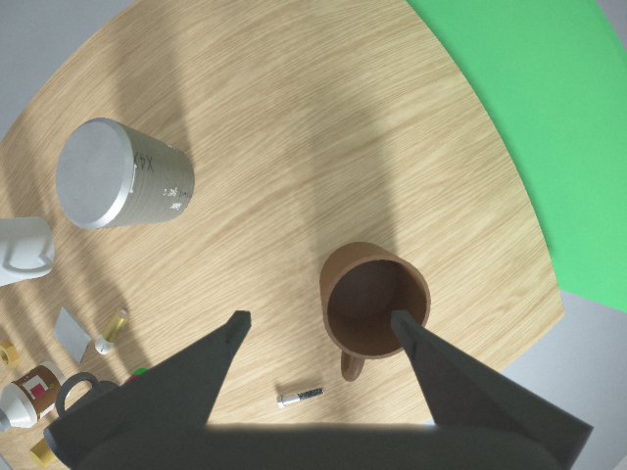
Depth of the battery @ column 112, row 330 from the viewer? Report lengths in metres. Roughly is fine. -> 0.25 metres
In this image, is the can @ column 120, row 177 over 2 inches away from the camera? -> Yes
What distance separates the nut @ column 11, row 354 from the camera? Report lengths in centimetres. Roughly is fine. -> 26 centimetres
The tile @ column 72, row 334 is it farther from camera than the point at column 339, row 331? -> Yes
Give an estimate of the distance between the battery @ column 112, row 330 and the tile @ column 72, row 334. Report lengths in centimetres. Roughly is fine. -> 9 centimetres
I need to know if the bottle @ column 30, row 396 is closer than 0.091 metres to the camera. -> No
